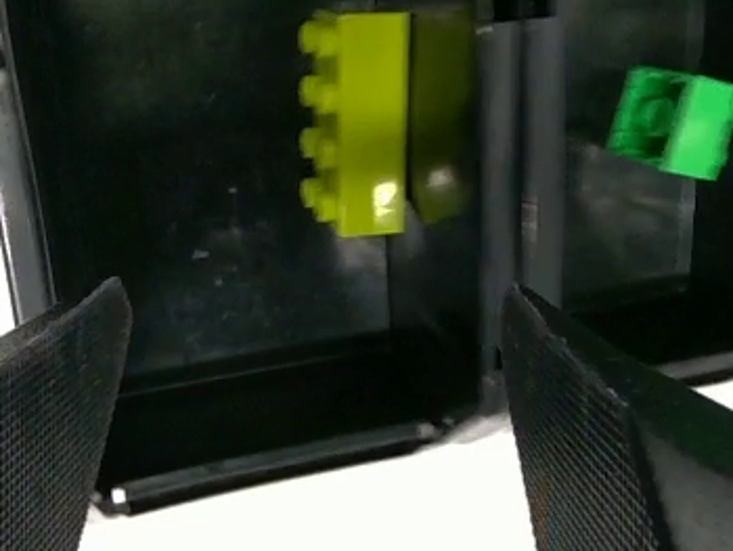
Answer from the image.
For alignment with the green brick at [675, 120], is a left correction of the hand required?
No.
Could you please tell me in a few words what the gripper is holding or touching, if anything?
Nothing; it looks empty.
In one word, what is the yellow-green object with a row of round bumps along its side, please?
Brick
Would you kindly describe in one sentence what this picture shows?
Two dark gripper fingers are open above black bins on a white surface, with a yellow-green toy brick in one bin and a bright green toy brick in the bin to its right.
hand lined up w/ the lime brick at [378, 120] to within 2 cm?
No.
